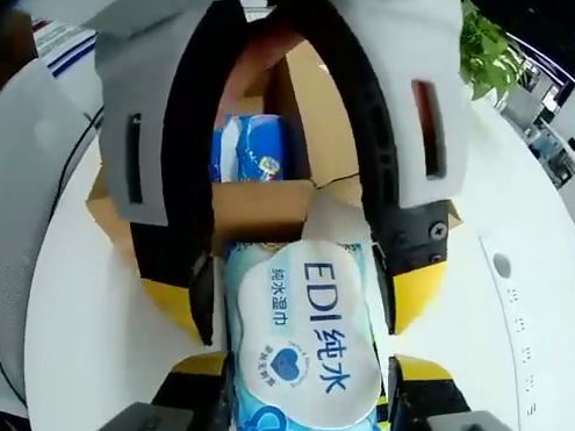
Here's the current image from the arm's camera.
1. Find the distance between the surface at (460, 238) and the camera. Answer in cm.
24.4 centimetres
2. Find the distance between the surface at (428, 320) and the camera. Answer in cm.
18.3 centimetres
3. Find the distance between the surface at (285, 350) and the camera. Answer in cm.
10.6 centimetres
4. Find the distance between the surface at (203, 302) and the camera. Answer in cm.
8.7 centimetres
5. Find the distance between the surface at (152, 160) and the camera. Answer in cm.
5.8 centimetres
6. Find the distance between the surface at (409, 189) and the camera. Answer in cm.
5.7 centimetres
